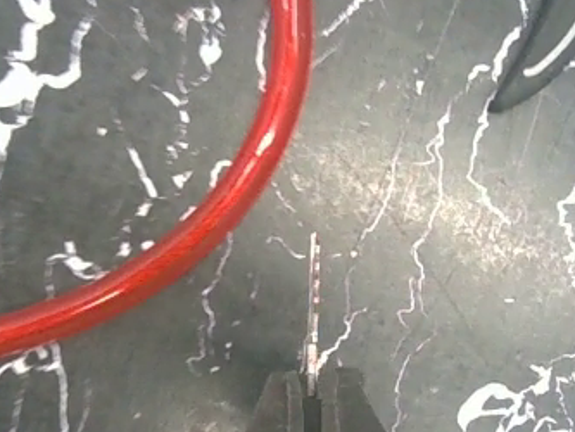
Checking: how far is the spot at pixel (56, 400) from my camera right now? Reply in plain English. Its depth is about 9.6 inches.
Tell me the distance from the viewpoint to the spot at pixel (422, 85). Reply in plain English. The depth is 9.8 inches.
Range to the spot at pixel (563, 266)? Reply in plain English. Depth: 9.7 inches.
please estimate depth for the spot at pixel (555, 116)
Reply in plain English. Its depth is about 9.8 inches.
